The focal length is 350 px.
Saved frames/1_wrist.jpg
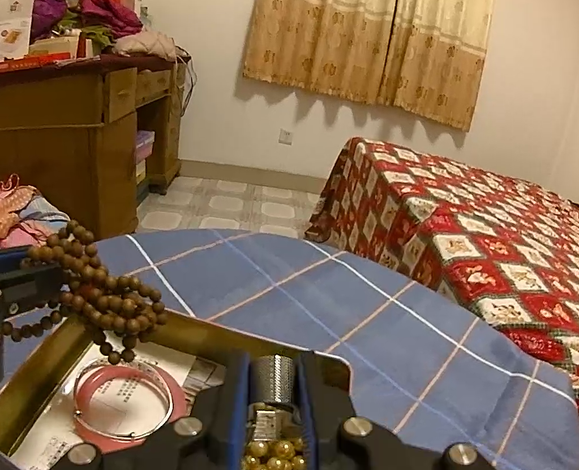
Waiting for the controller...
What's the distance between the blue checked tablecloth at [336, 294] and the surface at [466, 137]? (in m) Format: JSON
{"estimate_m": 2.28}

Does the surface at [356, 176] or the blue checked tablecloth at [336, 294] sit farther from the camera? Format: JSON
{"estimate": "surface at [356, 176]"}

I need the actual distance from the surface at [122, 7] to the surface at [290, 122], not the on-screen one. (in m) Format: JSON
{"estimate_m": 1.25}

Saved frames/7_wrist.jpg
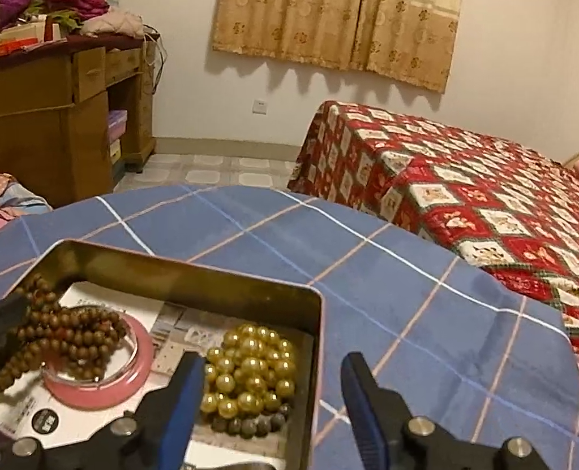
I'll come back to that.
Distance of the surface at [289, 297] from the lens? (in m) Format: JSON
{"estimate_m": 0.22}

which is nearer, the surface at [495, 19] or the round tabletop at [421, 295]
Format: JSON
{"estimate": "round tabletop at [421, 295]"}

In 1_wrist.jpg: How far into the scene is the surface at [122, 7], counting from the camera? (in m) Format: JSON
{"estimate_m": 1.12}

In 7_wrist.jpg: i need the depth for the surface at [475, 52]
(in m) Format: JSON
{"estimate_m": 1.93}

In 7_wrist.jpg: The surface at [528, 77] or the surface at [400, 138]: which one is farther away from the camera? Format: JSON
{"estimate": "surface at [528, 77]"}

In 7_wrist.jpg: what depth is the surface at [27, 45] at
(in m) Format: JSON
{"estimate_m": 0.70}

